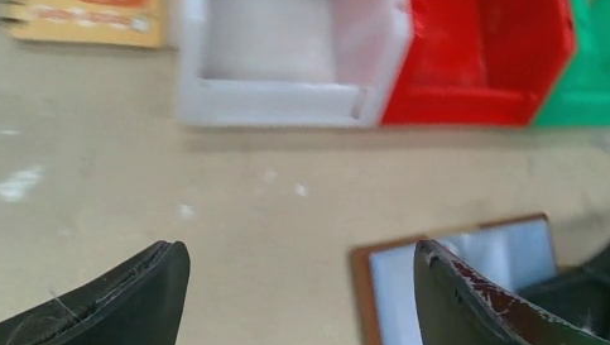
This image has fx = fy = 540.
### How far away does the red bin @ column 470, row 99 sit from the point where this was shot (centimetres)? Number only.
33.9

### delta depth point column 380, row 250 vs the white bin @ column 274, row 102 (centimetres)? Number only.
5.3

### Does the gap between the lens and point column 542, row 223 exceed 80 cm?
no

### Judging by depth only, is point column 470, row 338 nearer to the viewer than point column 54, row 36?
yes

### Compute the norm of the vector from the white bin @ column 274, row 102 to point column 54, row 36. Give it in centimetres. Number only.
12.1

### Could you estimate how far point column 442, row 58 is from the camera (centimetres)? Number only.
38.7

